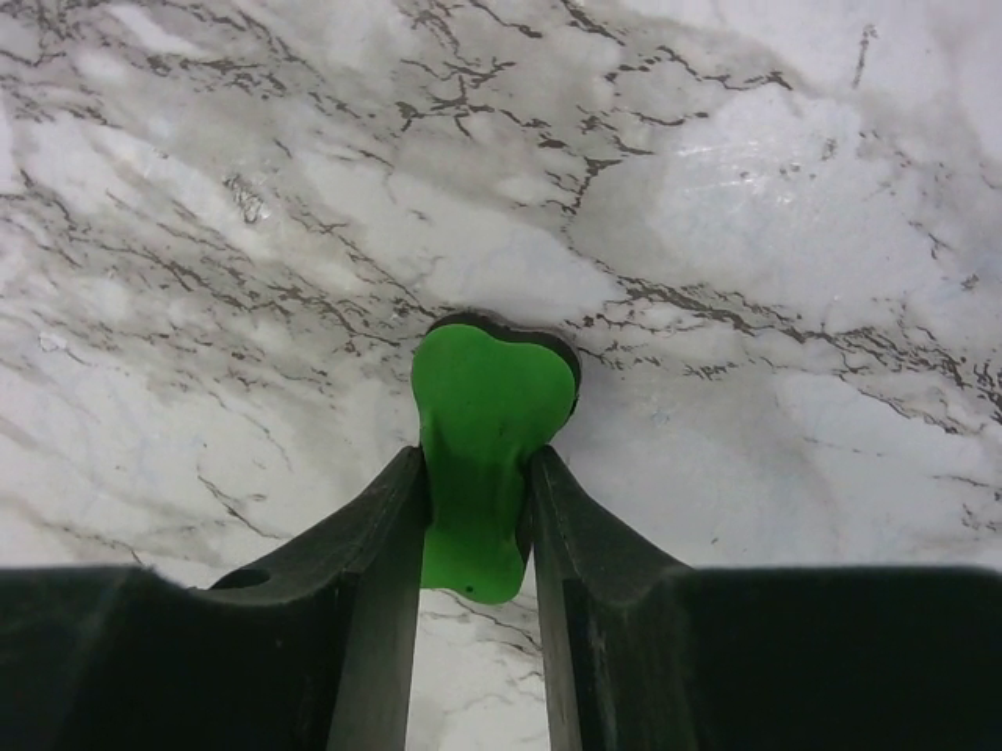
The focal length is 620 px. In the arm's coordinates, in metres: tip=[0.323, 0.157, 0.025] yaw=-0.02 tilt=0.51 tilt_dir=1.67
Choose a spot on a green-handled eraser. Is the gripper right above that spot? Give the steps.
Green-handled eraser: pixel (495, 384)
Spot straight below the gripper: (480, 460)
Gap right in the image ~ 0.005 m
Gap up in the image ~ 0.022 m
Image right, in the arm's axes = (cos(yaw), sin(yaw)) = (cos(-0.02), sin(-0.02)) = (1.000, -0.020)
Image up, in the arm's axes = (-sin(yaw), cos(yaw)) = (0.020, 1.000)
Move = gap right * image right + gap up * image up = 0.005 * (1.000, -0.020) + 0.022 * (0.020, 1.000) = (0.005, 0.022) m
New position = tip + move = (0.323, 0.157) + (0.005, 0.022) = (0.328, 0.179) m
Distance to move = sqrt(0.005**2 + 0.022**2) = 0.023 m
Lined up (within 0.02 m)? 0.023 >= 0.02, so no
